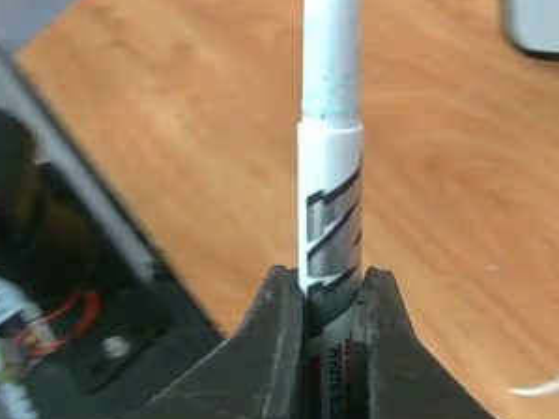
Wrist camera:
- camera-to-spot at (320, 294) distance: 12.3 cm.
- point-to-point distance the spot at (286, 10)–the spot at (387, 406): 56.0 cm.
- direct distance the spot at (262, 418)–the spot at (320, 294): 4.2 cm.
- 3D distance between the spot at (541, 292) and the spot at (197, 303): 21.9 cm.
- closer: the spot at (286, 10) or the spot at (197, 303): The spot at (197, 303).
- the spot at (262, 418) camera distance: 8.3 cm.
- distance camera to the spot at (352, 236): 12.2 cm.
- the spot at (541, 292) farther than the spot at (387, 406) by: 33.4 cm.
